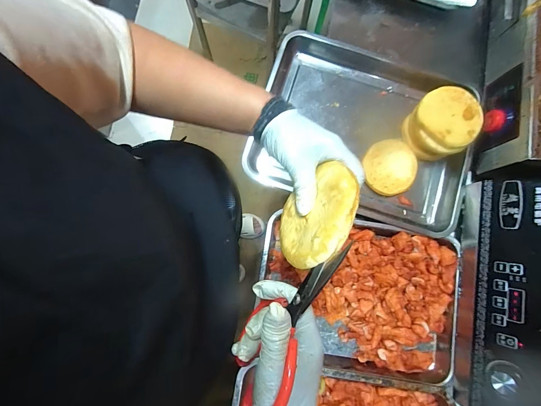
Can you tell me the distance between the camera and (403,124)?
0.60 m

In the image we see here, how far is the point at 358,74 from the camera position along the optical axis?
63.3cm

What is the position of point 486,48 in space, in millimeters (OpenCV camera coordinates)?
(498, -357, 651)

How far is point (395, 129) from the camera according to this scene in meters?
0.63

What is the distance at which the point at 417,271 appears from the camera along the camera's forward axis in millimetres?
546

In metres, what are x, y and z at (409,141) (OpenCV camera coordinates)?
(0.292, -0.129, 0.590)

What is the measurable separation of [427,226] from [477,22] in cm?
48.1

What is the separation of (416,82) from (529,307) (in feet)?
1.58

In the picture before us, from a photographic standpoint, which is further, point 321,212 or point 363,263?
point 363,263

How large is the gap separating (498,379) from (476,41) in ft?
2.26

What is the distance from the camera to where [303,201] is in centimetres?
29.5

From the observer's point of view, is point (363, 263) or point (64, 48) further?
point (363, 263)

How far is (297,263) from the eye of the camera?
277mm

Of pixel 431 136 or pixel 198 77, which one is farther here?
pixel 431 136

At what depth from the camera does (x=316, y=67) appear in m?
0.62

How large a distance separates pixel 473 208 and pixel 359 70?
0.37 m

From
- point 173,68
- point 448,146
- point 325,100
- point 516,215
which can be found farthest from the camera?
point 325,100

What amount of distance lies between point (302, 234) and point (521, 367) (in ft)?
1.44

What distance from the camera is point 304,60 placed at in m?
0.62

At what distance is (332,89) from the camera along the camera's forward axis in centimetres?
62.8

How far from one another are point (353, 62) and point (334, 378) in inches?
25.31

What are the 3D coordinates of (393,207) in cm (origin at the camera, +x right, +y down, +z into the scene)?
(25.7, 0.9, 58.7)

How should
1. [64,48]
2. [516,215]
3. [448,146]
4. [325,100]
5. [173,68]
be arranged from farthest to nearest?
[325,100] > [448,146] > [516,215] > [173,68] > [64,48]
